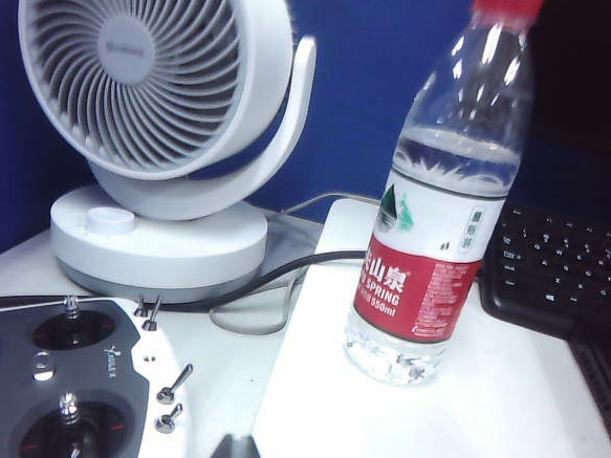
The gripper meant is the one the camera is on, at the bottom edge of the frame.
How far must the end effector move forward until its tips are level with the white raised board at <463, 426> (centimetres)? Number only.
12.7
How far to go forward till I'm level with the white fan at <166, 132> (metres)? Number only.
0.298
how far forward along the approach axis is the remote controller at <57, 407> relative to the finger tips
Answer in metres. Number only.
0.102
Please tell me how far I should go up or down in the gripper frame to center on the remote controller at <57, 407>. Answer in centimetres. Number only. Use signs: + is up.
-10.2
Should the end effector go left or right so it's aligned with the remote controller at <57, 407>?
left
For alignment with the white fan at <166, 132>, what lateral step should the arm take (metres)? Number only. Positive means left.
0.085
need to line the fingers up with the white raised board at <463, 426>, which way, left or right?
right
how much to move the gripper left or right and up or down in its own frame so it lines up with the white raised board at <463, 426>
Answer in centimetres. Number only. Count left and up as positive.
(-11.0, -14.1)
